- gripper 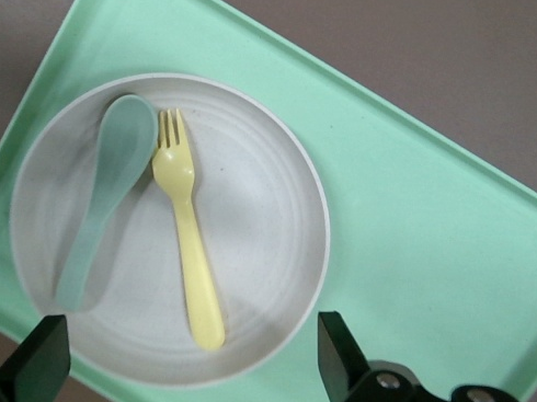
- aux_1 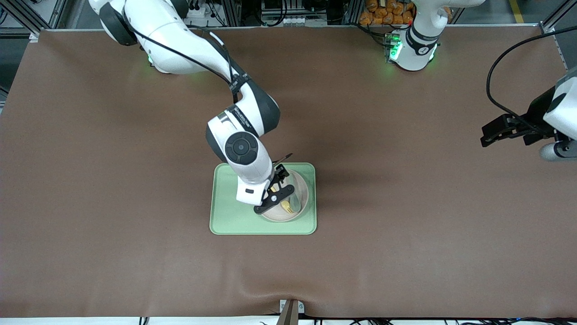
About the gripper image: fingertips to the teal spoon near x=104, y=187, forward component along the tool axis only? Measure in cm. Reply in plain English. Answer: The teal spoon near x=104, y=187 lies ahead of the gripper tips, along the gripper axis, by 10.2 cm.
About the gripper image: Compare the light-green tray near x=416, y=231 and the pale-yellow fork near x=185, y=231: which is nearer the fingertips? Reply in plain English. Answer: Of the light-green tray near x=416, y=231 and the pale-yellow fork near x=185, y=231, the one the claw is nearest to is the pale-yellow fork.
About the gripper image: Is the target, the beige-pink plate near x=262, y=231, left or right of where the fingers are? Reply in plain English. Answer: To center on the beige-pink plate near x=262, y=231, the arm must translate right.
